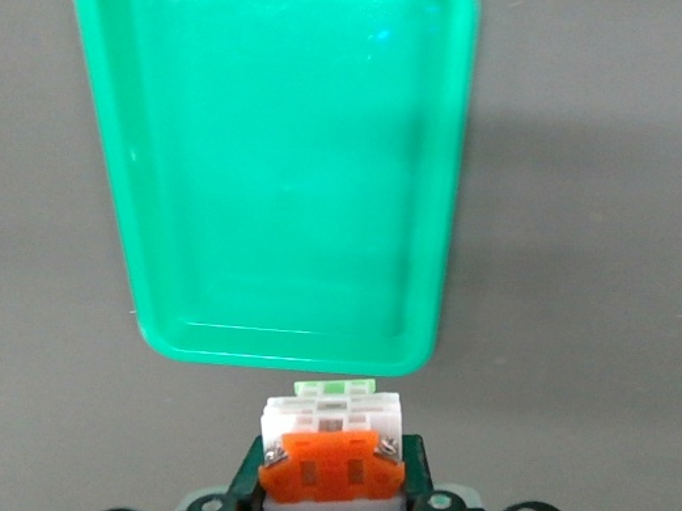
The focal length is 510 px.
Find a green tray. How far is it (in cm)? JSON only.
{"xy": [282, 112], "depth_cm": 38.9}
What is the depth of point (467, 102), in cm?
37.9
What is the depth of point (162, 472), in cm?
59.3
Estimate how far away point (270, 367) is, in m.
0.48
